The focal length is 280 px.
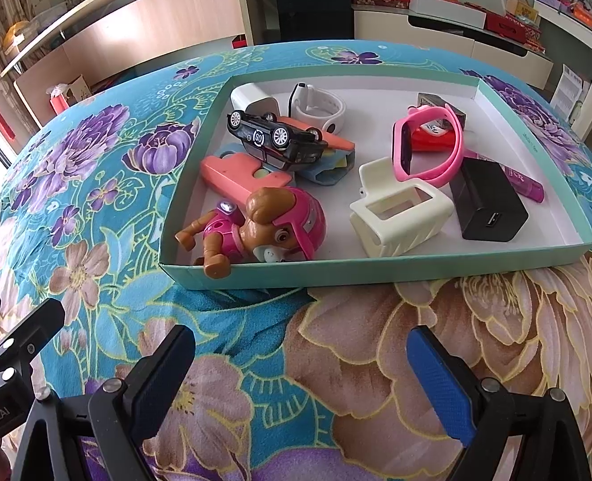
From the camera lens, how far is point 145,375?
70 millimetres

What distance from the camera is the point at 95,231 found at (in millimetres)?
190

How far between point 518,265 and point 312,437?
0.152 metres

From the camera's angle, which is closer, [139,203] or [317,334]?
[317,334]

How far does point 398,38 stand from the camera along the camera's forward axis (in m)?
0.985

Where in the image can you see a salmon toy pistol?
[238, 171]

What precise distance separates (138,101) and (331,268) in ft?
1.256

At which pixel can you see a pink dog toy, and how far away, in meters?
(264,227), 0.124 meters

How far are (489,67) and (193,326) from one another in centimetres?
54.8

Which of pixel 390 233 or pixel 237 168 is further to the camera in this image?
pixel 237 168

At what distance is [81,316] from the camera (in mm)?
147

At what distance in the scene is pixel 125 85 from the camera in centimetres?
37.8

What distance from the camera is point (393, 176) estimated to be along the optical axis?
152mm

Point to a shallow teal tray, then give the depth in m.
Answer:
(389,273), 0.133 m

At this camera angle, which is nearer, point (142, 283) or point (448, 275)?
point (448, 275)

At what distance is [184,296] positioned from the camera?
153 millimetres

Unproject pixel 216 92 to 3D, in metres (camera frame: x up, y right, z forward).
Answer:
(0.182, -0.097, 0.289)

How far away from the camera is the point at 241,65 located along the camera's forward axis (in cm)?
32.0

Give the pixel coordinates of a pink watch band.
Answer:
[432,144]

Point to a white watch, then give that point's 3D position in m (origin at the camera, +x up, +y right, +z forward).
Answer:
(320, 106), at (0.127, 0.023, 0.236)

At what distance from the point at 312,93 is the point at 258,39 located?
1003mm

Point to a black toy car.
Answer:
(276, 140)

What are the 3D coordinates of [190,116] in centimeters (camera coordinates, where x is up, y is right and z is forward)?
(14.1, -11.9, 27.1)
